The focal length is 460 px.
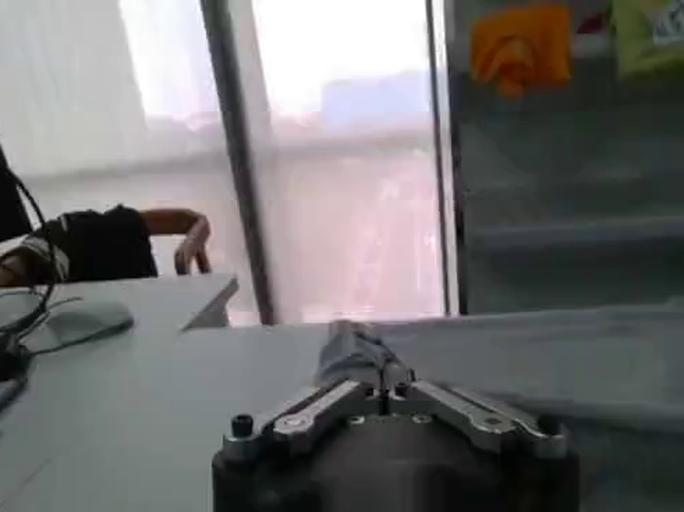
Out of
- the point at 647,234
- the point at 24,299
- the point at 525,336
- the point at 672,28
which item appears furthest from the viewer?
the point at 647,234

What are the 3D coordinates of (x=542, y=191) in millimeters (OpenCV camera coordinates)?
(541, -175, 1227)

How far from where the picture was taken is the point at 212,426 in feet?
1.18

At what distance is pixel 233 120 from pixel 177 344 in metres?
1.24

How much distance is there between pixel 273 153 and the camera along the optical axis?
162.4 cm

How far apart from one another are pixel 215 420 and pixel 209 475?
0.204 ft

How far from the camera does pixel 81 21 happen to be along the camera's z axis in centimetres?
161.0

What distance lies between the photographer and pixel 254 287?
178.5 cm

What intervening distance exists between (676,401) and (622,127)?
3.694ft

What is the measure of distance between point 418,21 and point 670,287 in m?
1.08

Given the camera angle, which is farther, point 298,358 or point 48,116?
point 48,116

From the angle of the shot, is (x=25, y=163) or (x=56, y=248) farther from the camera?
(x=25, y=163)

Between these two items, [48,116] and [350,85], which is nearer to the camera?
[350,85]

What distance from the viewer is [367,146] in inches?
61.06

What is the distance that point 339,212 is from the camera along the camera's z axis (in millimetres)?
1640

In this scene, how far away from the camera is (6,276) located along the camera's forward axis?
129.3 centimetres

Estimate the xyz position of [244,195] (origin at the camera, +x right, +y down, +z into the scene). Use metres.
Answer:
(-0.351, -0.218, 1.671)

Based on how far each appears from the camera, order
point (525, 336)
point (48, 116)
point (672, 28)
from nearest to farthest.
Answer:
1. point (525, 336)
2. point (672, 28)
3. point (48, 116)

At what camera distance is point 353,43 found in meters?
1.46

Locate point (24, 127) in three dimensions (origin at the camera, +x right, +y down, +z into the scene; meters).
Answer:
(-1.208, -0.490, 1.769)

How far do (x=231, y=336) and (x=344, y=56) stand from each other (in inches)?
48.06

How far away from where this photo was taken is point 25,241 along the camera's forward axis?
140.9 cm

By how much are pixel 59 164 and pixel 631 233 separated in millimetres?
1919
